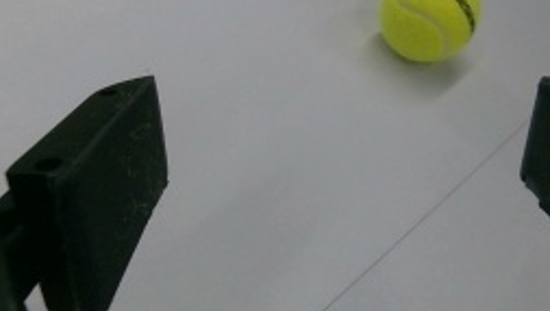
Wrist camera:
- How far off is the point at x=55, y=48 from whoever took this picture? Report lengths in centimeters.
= 30.3
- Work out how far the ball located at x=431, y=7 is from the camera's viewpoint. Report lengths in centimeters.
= 28.1
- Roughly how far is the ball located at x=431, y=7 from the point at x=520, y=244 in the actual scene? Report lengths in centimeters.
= 14.9
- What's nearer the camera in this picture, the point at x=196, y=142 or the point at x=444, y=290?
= point at x=444, y=290
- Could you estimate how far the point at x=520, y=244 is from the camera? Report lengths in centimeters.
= 24.7
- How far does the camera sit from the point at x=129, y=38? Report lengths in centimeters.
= 31.4
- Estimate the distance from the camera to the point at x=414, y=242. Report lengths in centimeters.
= 24.1
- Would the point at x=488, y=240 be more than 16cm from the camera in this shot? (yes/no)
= yes
